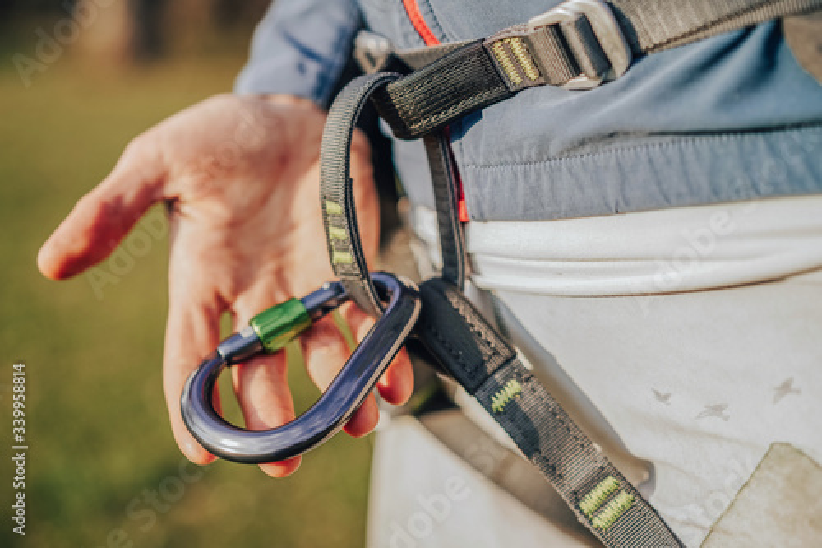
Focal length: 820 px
Tell me how long the carabiner near (327,402) is, end to end. (in centimeters) Answer in JSON.
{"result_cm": 10.3}

